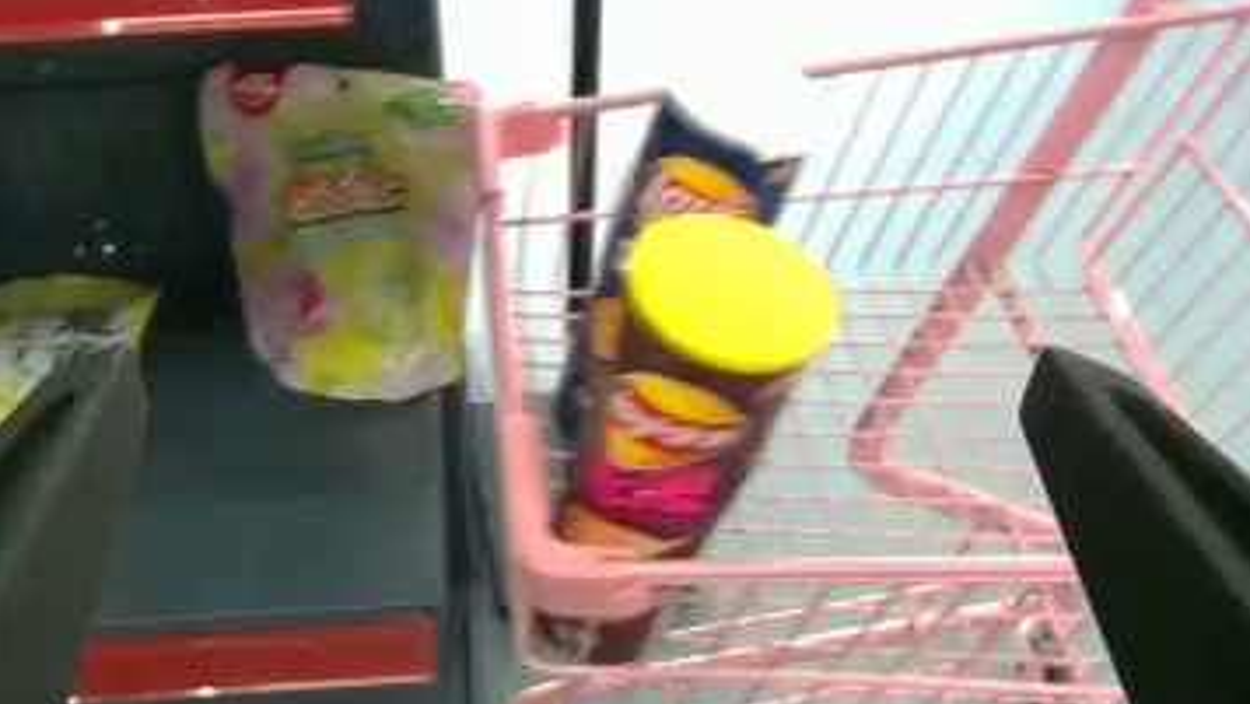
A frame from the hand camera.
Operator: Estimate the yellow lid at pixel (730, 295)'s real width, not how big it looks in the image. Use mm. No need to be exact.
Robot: about 69 millimetres
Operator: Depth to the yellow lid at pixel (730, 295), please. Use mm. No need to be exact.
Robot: about 368 millimetres
